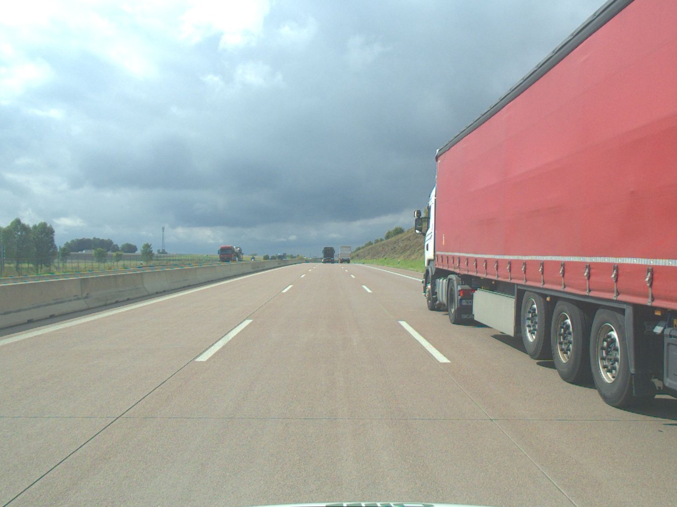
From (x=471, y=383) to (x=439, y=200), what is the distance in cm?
1029

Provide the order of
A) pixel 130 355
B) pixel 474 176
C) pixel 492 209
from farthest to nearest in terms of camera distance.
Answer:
pixel 474 176 → pixel 492 209 → pixel 130 355

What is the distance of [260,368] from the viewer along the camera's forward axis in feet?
30.1

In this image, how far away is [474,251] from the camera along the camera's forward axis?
13227 millimetres

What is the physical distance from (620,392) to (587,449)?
1.74 m

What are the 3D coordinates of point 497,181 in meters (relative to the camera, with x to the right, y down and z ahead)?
(2.68, -1.16, 11.48)

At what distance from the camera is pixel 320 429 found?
6006 millimetres

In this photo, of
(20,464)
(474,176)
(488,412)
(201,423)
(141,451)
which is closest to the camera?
(20,464)

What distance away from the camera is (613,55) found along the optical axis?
7.00m

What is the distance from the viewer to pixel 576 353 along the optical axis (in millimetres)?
8268

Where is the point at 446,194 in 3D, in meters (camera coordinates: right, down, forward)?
(2.61, -1.36, 16.50)

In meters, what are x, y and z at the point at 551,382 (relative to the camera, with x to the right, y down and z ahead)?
(2.57, 1.49, 8.22)

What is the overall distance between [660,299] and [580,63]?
2.98 meters

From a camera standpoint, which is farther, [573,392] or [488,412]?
[573,392]

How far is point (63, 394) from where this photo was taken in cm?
735

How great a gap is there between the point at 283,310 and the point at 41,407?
452 inches

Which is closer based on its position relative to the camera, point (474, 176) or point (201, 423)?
point (201, 423)

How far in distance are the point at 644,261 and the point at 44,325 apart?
11851 millimetres

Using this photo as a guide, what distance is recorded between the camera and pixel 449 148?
52.6 feet

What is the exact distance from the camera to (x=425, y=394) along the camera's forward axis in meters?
7.51

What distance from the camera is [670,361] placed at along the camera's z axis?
6.05 m

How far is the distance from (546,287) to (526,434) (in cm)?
364

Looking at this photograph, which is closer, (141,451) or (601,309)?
(141,451)
